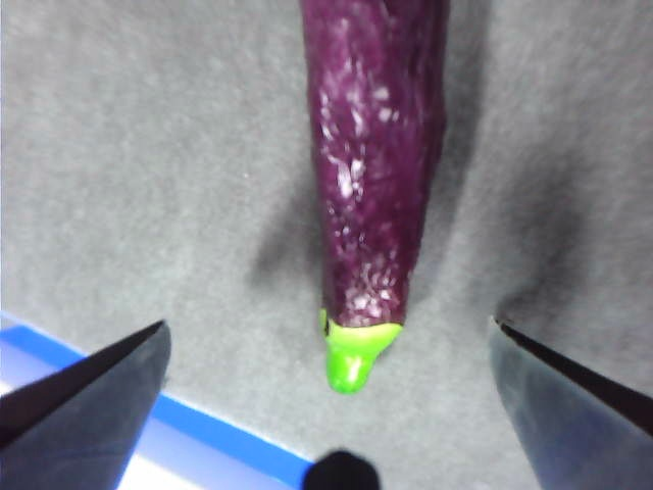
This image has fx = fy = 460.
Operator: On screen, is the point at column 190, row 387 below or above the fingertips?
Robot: below
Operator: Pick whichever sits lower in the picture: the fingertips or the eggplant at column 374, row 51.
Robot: the fingertips
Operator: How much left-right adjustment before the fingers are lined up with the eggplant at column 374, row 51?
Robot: right 0.3 inches
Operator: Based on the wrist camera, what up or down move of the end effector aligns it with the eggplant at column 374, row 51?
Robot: up 3.0 inches
